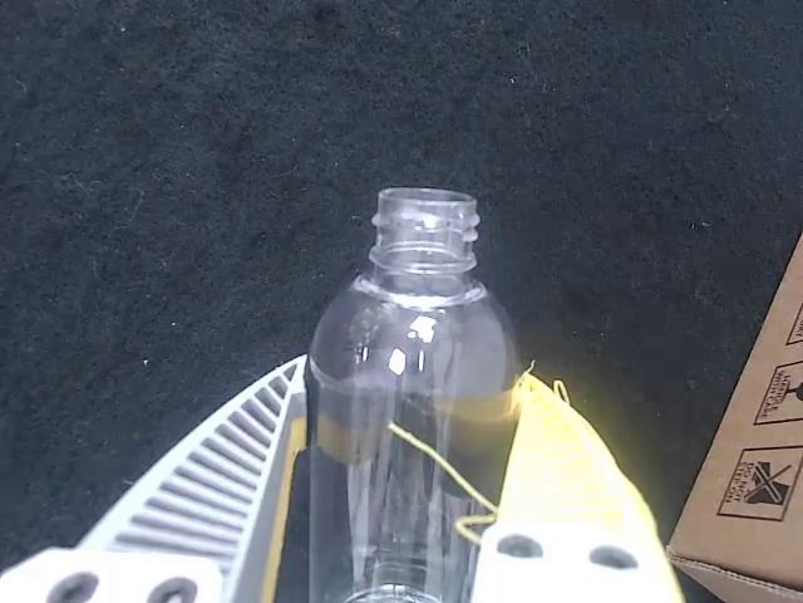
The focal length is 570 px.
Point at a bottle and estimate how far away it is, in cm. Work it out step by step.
Location: (414, 348)
Edges: (308, 395), (511, 395)
Span in the image = 511 - 308 = 203 px
Real span ~ 4.1 cm
Depth = focal length * real span / span in the image = 570 * 4.1 / 203 = 11.5 cm
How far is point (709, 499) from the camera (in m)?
0.170
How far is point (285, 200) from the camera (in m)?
0.179
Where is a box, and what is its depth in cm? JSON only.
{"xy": [737, 540], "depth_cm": 15.1}
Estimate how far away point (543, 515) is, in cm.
8.7
